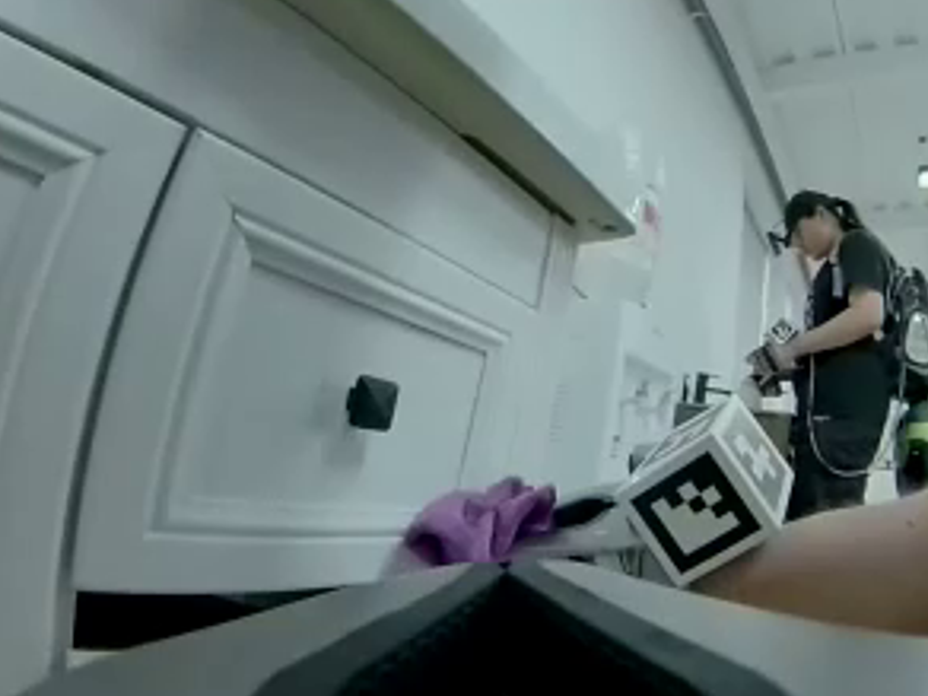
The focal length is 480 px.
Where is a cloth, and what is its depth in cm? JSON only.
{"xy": [468, 529], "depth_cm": 29.9}
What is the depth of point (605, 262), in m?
1.086
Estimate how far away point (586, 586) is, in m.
0.094
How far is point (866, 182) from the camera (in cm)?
332.5
